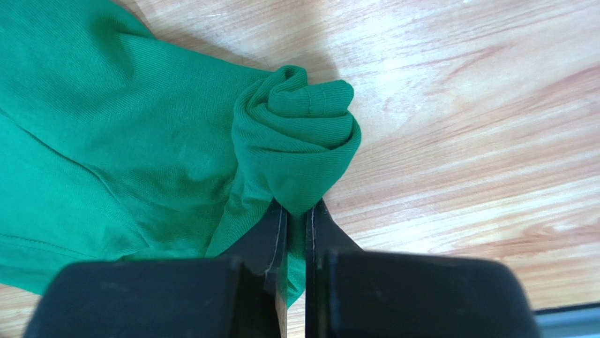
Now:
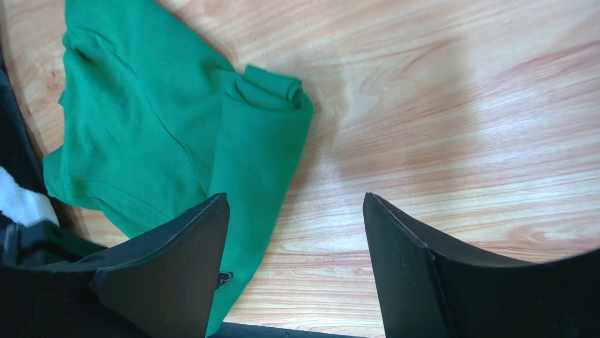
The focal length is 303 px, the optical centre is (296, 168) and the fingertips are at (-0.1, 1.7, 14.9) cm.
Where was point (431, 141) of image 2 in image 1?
[464, 159]
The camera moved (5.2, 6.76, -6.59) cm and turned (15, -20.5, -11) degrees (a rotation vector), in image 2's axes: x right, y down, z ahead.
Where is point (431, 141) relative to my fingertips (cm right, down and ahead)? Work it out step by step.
In image 1: (464, 159)
Lens distortion: small
Without the rotation = (464, 159) rotated by (-15, 20.5, 11) degrees = (655, 311)
Parallax in x = 655 - 431 = 224 px
Pixels from centre = 655 - 296 = 359 px
Depth = (focal length · move right - pixels from centre · move ahead) / parallax = (303 · 5.2 - 359 · (-6.59)) / 224 = (1575.6 - (-2365.81)) / 224 = 3941.41 / 224 = 17.6 cm
Right of the camera = (x - centre x) · depth / focal length = (431 - 296) · 17.6 / 303 = 7.8 cm
Down from the camera = (y - centre y) · depth / focal length = (141 - 168) · 17.6 / 303 = -1.6 cm
From the fingertips = (right, down, depth) - fingertips = (7.8, -1.6, 17.6) - (-0.1, 1.7, 14.9) = (7.9, -3.3, 2.7) cm
Between the fingers? no
